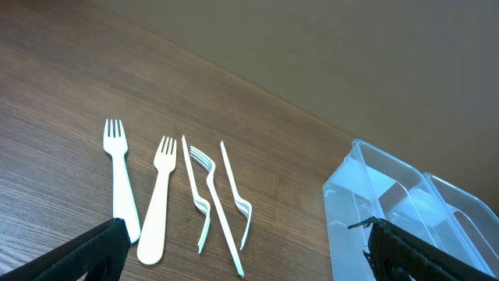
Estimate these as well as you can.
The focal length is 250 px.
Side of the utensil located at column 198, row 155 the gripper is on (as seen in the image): right
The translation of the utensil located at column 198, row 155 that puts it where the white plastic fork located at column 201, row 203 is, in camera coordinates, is 15 millimeters to the right, 51 millimeters down and 59 millimeters back.
